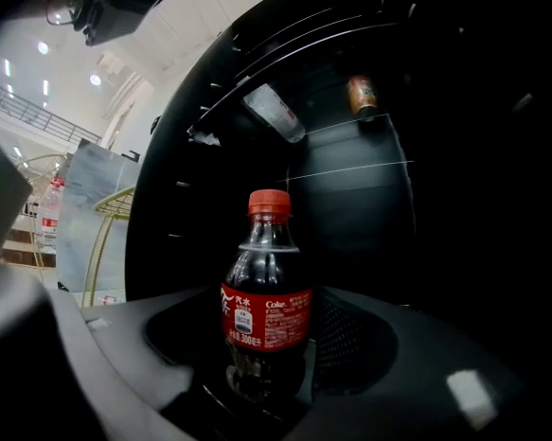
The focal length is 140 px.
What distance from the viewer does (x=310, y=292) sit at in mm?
79

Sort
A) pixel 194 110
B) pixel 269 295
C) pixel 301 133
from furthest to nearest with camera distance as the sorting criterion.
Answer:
pixel 301 133 > pixel 194 110 > pixel 269 295

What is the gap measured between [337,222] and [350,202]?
53 millimetres

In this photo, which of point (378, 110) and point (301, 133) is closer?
point (378, 110)

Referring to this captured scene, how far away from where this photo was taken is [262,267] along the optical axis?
68 millimetres

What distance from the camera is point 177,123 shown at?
153 mm

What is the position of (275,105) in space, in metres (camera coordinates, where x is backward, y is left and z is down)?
(-0.268, 0.000, -0.255)

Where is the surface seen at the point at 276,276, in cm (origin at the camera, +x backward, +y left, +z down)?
(-6.8, -0.1, 2.8)

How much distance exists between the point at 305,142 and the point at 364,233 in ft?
0.91

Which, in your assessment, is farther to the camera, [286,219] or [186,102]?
[186,102]

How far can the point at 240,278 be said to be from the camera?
0.07m

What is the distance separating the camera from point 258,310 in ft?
0.21

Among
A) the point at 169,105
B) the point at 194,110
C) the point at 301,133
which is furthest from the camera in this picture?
the point at 301,133

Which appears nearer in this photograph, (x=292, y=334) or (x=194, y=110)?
(x=292, y=334)

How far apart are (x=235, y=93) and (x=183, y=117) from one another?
11.0 centimetres

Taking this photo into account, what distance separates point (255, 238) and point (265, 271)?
0.064ft

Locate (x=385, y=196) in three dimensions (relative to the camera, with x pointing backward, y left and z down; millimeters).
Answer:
(-245, -217, -46)

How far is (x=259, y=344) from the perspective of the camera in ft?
0.21

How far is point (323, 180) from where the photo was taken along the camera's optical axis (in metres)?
0.33

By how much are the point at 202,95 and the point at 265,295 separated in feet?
0.98

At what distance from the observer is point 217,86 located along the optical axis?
0.20m

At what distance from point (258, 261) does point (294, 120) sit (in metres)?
0.37

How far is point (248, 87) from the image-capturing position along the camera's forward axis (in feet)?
0.35
